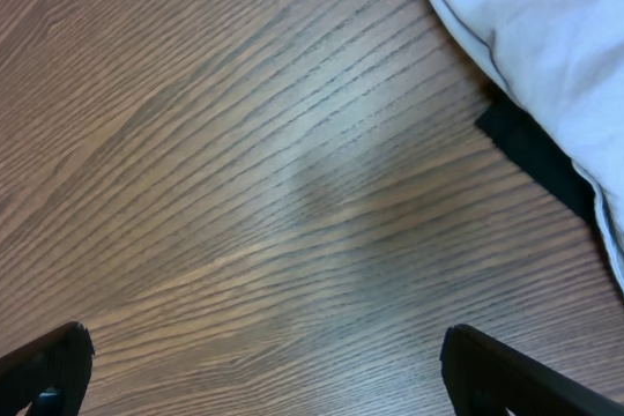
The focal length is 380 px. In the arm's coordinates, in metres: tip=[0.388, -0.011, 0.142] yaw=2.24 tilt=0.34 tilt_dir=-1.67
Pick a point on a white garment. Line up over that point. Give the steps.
White garment: pixel (552, 46)
Going straight down, the gripper lands at: (325, 216)
Gap right in the picture ≈ 0.096 m
Gap up in the picture ≈ 0.089 m
Picture right, in the arm's axes = (cos(yaw), sin(yaw)) = (cos(2.24), sin(2.24)) = (-0.620, 0.784)
Picture up, in the arm's axes = (-sin(yaw), cos(yaw)) = (-0.784, -0.620)
Move = gap right × picture right + gap up × picture up = 0.096 × (-0.620, 0.784) + 0.089 × (-0.784, -0.620) = (-0.129, 0.020) m
New position = tip + move = (0.388, -0.011) + (-0.129, 0.020) = (0.259, 0.009) m
Distance to move = √((-0.129)² + 0.020²) = 0.131 m
Lined up before moving (within 0.02 m)? 0.131 ≥ 0.02, so no
